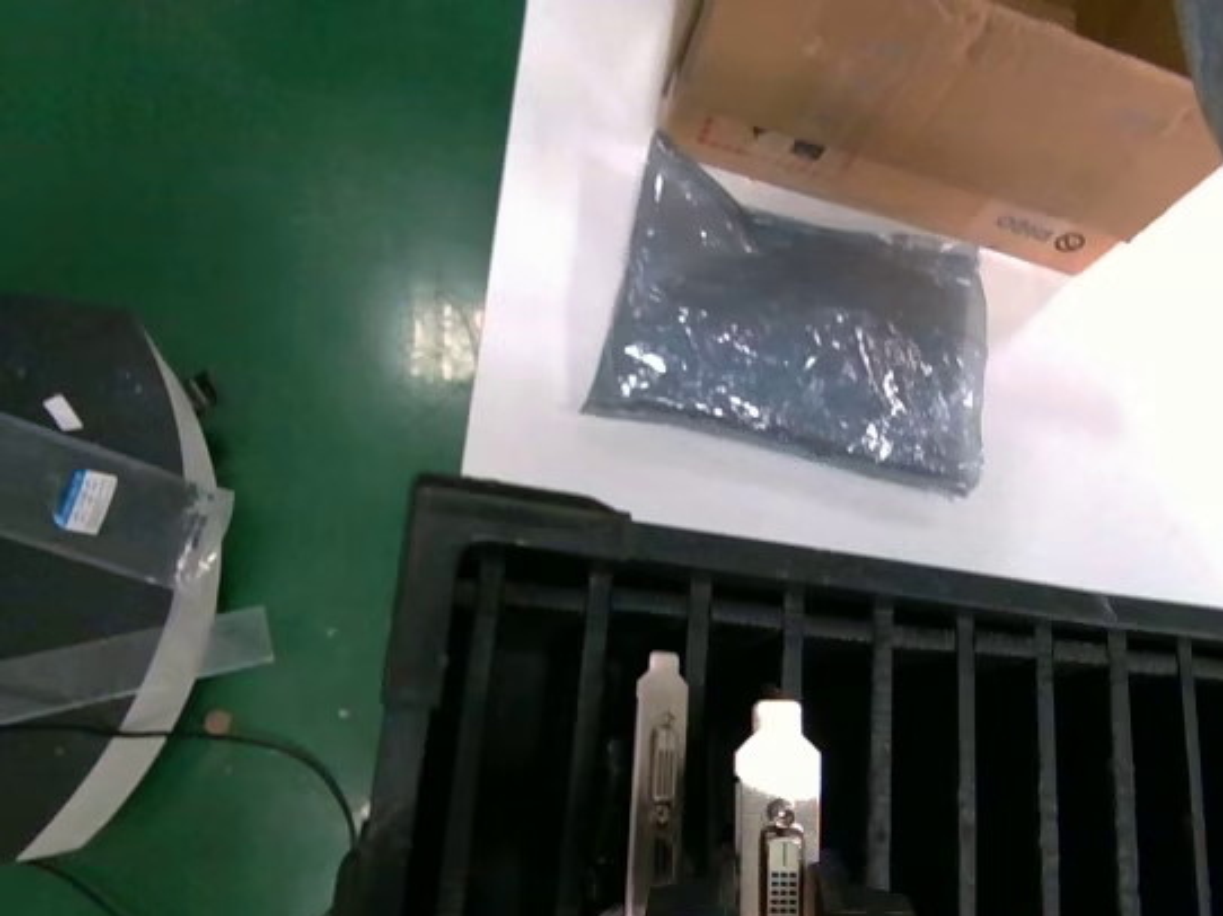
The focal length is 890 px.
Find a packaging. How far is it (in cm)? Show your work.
Pixel: (82, 501)
Endpoints: (84, 560), (120, 453)
Span in the image = sqrt((120 - 84)^2 + (560 - 453)^2) = 113 px
Physical span: about 10.5 cm
Distance from the camera = focal length * physical span / span in the image = 890 * 10.5 / 113 = 82.7 cm
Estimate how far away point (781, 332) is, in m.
0.505
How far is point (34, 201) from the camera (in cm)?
105.4
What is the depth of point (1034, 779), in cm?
37.6
